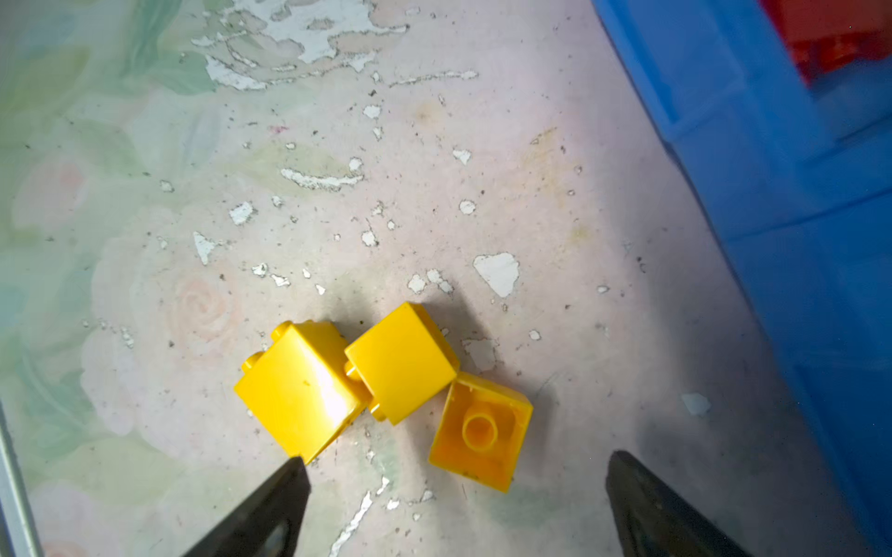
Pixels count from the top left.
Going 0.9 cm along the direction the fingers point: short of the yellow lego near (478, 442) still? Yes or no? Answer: Yes.
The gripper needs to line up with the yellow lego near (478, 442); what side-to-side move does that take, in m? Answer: Around 0.011 m to the right.
